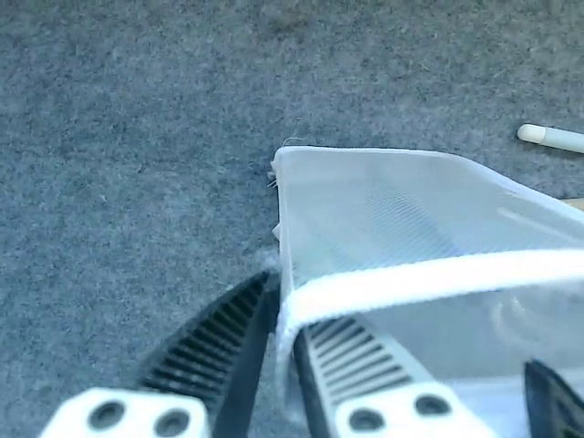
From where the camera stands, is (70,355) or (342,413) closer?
(342,413)

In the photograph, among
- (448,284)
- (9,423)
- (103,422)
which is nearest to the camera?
(103,422)

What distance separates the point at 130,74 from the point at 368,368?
0.310 meters

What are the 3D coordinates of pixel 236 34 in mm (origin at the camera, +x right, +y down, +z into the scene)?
(-43, -148, 324)

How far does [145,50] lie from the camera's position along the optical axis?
32.5cm

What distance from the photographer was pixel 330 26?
0.321 meters

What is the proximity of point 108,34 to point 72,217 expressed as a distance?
5.84 inches

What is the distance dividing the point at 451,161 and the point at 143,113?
0.231m

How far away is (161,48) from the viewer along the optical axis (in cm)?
32.5

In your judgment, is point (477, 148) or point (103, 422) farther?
point (477, 148)

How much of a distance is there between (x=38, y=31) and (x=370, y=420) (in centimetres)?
38.7

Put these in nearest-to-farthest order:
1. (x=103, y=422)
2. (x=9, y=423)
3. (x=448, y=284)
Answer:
(x=103, y=422) < (x=448, y=284) < (x=9, y=423)

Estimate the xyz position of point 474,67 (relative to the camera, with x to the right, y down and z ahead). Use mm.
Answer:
(137, -116, 311)

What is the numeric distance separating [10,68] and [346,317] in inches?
14.09

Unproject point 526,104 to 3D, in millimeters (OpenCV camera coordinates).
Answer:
(173, -87, 304)

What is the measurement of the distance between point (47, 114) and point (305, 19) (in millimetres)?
213

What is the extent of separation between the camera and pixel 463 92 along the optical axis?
12.12 inches

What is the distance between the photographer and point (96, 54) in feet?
1.071

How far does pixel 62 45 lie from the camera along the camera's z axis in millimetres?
329

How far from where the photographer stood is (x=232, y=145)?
310mm

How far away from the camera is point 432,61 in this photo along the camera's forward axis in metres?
0.313

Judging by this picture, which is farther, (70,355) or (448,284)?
(70,355)

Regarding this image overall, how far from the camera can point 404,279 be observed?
0.326ft
